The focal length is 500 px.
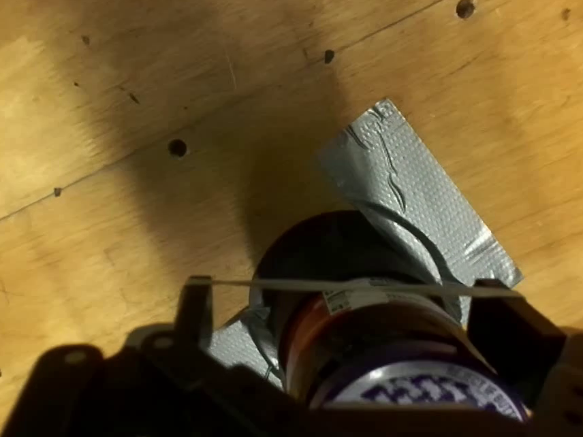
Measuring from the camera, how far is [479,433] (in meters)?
0.092

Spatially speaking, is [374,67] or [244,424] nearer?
[244,424]

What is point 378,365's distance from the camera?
0.143 meters

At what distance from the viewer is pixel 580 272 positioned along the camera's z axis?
28.8 centimetres

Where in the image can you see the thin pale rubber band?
[278,286]

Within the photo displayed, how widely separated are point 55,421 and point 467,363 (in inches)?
4.24

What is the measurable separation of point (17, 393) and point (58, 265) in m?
0.086

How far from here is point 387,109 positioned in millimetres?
262

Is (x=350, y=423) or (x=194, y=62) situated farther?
(x=194, y=62)

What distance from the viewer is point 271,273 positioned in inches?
10.11

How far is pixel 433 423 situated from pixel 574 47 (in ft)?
0.777

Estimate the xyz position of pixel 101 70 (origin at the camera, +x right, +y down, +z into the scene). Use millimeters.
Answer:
(-97, -76, 248)

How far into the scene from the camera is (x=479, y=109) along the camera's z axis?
26.6 cm

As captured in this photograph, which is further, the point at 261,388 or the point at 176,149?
the point at 176,149

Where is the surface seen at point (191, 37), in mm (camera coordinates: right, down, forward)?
(-51, -91, 248)

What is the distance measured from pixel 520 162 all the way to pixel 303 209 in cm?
11.5

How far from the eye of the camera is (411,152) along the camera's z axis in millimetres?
267

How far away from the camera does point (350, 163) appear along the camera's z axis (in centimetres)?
26.6
